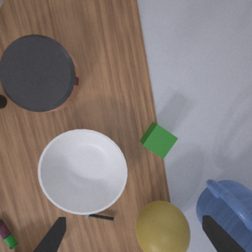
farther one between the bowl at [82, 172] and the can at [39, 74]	bowl
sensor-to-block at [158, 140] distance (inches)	8.2
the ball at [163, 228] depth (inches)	7.5
